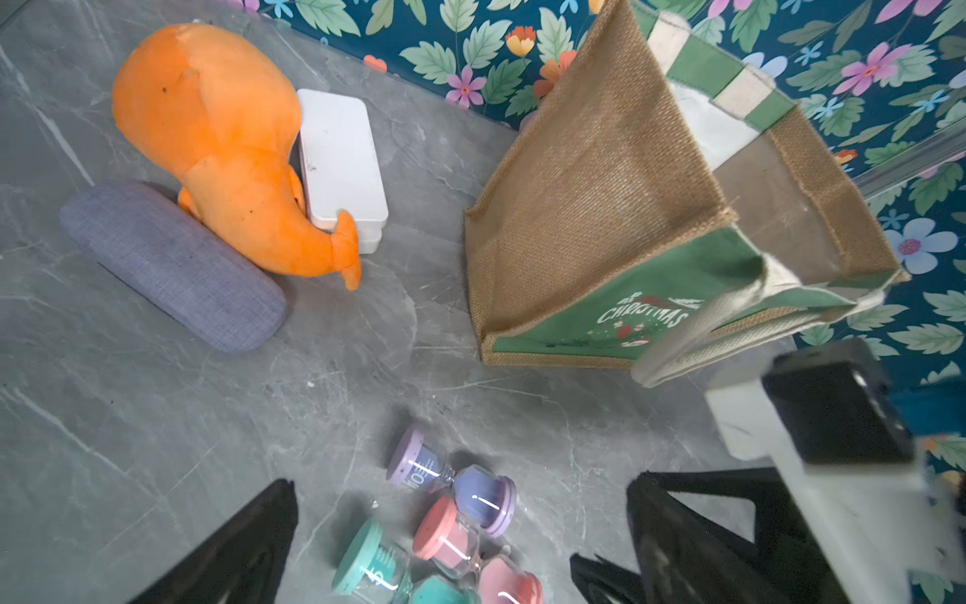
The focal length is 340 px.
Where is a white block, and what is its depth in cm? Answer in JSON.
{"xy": [342, 156], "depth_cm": 31.0}
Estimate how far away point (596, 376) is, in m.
0.407
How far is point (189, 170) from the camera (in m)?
0.255
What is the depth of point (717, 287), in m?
0.215
